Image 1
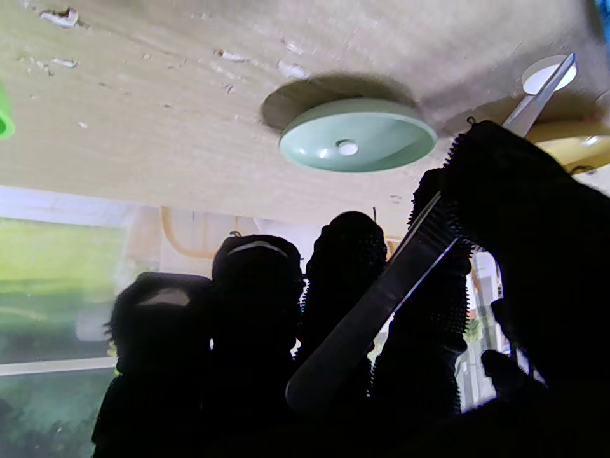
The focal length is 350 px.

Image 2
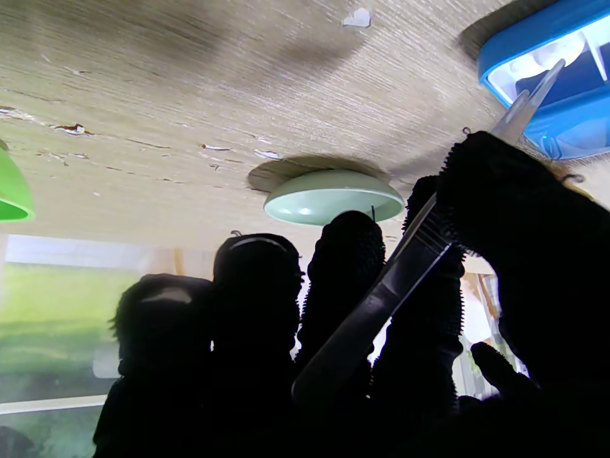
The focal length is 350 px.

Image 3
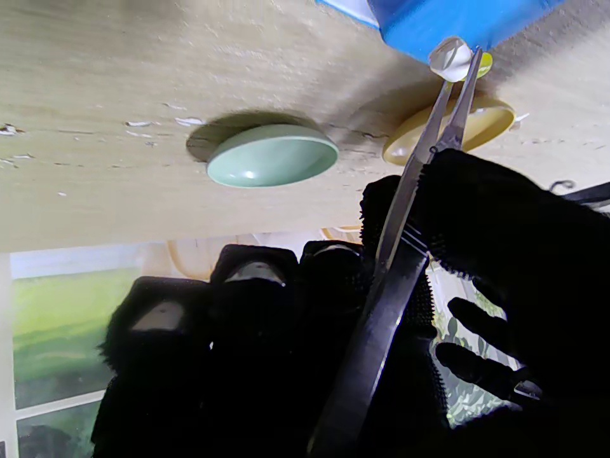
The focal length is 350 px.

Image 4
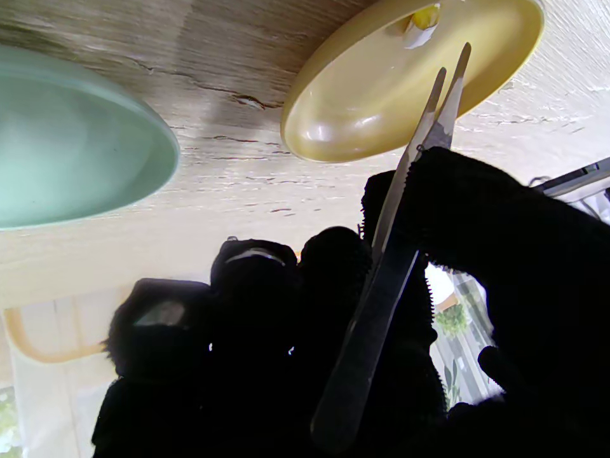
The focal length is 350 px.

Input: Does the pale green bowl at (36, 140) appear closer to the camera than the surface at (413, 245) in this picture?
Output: no
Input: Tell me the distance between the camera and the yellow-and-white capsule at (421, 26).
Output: 0.116m
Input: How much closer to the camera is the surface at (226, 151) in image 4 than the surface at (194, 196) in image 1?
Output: 0.267m
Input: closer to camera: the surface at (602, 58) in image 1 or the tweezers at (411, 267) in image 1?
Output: the tweezers at (411, 267) in image 1
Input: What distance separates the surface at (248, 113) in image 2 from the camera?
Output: 0.163m
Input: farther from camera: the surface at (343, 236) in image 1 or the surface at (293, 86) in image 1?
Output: the surface at (293, 86) in image 1
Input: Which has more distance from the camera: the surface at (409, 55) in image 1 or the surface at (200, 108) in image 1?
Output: the surface at (200, 108) in image 1
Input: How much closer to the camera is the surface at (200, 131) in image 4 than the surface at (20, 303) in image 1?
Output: 0.279m
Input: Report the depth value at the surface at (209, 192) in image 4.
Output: 0.221m
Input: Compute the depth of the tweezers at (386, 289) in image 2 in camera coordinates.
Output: 0.089m
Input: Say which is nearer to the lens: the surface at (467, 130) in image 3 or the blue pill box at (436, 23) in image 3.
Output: the blue pill box at (436, 23) in image 3
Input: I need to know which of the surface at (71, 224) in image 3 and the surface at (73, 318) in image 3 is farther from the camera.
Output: the surface at (73, 318) in image 3
